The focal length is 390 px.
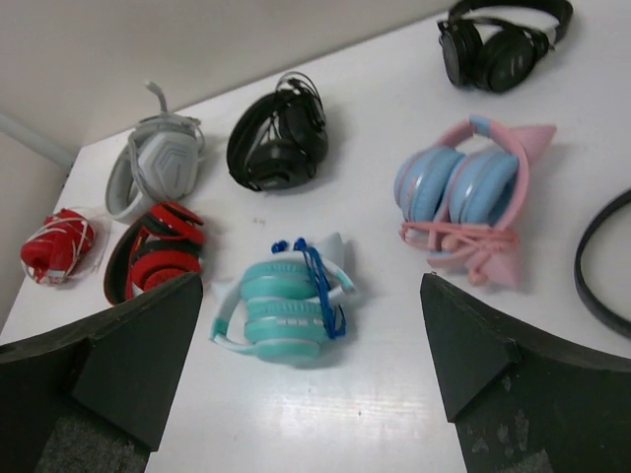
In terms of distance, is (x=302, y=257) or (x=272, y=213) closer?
(x=302, y=257)

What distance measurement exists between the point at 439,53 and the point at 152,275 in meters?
0.498

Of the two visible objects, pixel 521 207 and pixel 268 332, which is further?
pixel 268 332

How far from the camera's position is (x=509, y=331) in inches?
3.50

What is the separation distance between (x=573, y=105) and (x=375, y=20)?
1.077 ft

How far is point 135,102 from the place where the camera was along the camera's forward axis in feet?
2.554

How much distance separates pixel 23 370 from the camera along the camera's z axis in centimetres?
6.3

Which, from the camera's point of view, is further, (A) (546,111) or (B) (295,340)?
(A) (546,111)

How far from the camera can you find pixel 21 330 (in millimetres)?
679

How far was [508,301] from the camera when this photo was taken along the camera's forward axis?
0.366 metres

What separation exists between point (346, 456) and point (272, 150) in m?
0.356

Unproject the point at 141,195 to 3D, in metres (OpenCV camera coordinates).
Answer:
(-0.280, -0.059, 0.591)

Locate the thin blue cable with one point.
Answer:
[323, 297]

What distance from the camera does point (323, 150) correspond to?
0.521m

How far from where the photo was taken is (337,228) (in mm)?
489

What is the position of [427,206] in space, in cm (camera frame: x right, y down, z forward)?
(10.2, -2.7, 38.1)

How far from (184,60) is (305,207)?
384 mm

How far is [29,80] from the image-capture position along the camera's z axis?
2.413 ft
